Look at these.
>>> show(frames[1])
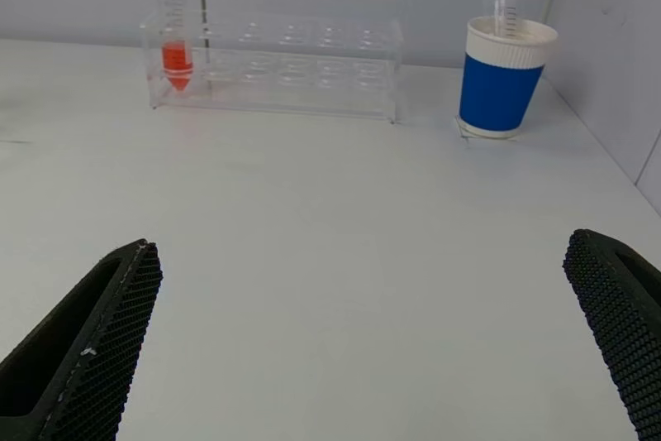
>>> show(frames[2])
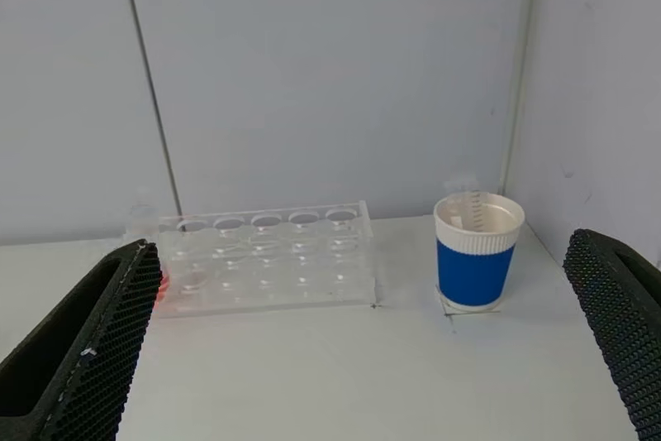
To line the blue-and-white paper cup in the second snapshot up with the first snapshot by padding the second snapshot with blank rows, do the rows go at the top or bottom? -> bottom
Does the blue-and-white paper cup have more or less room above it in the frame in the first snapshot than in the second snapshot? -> less
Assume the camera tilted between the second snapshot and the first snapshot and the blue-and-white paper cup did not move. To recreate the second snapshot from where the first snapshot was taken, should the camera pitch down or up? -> up
